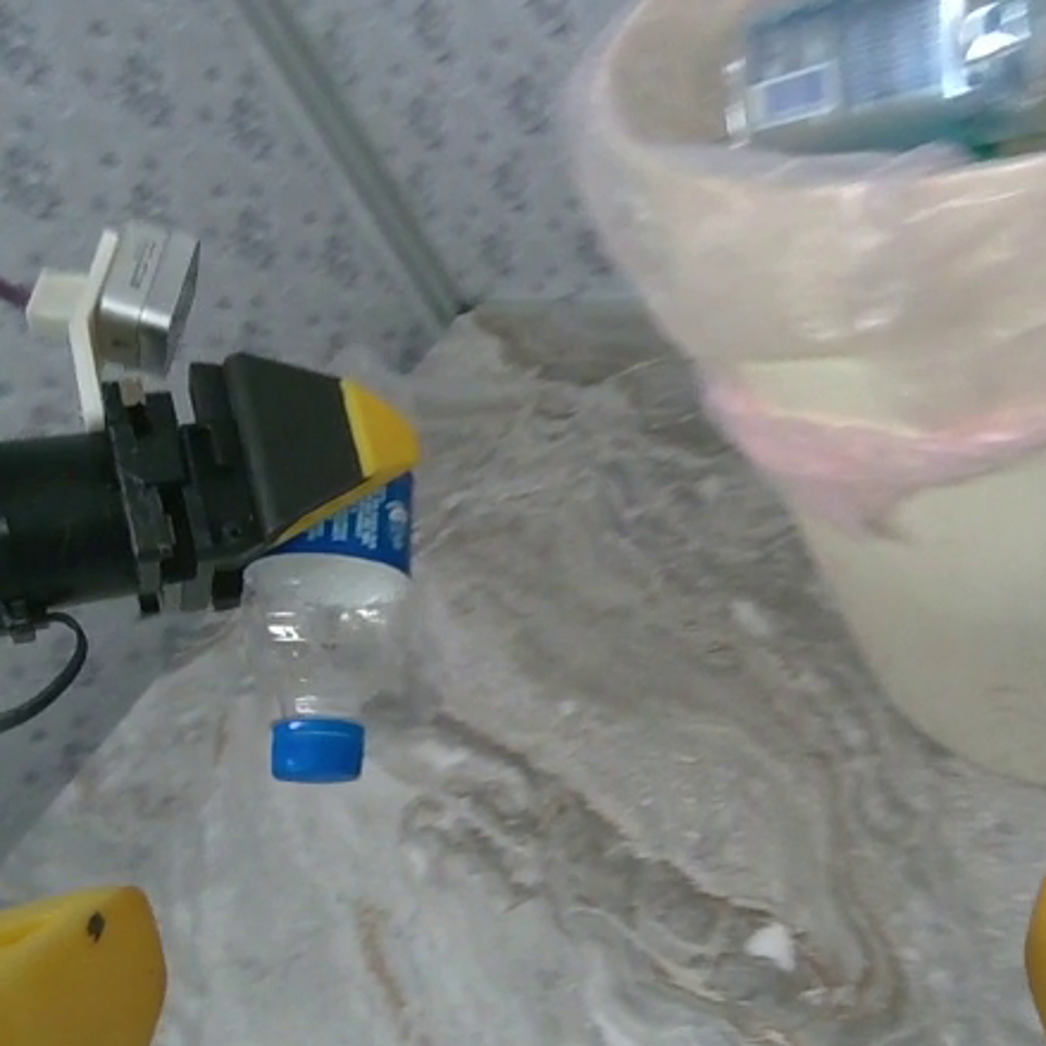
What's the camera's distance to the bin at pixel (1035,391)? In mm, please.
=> Around 212 mm
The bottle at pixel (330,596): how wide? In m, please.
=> Around 0.06 m
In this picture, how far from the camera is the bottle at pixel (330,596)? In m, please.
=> Around 0.31 m
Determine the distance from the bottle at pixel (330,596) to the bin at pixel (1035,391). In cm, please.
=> Around 22 cm
